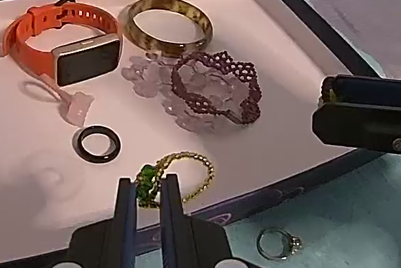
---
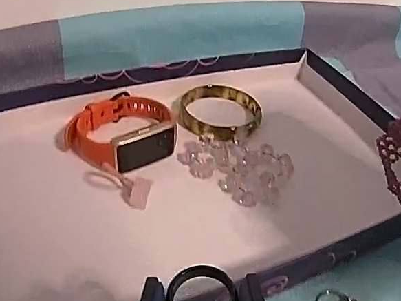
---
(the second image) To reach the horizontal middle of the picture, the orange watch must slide right.
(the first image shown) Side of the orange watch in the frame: left.
